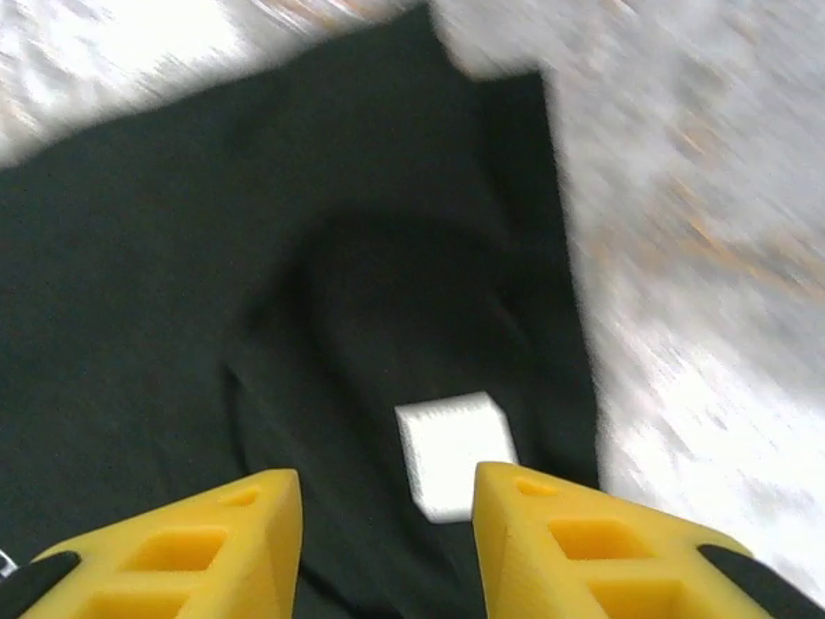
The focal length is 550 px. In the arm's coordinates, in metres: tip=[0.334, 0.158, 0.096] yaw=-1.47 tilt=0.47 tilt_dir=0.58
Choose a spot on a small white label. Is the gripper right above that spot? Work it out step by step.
Small white label: pixel (453, 452)
Where the gripper would land: (436, 405)
Gap right in the picture ≈ 0.005 m
Gap up in the picture ≈ -0.014 m
Picture right, in the arm's axes = (cos(yaw), sin(yaw)) = (cos(-1.47), sin(-1.47)) = (0.101, -0.995)
Picture up, in the arm's axes = (-sin(yaw), cos(yaw)) = (0.995, 0.101)
Move = gap right · picture right + gap up · picture up = 0.005 · (0.101, -0.995) + (-0.014) · (0.995, 0.101) = (-0.013, -0.006) m
New position = tip + move = (0.334, 0.158) + (-0.013, -0.006) = (0.321, 0.152) m
Length of the move = √((-0.013)² + (-0.006)²) = 0.014 m
Lined up (within 0.02 m)? 0.014 < 0.02, so yes
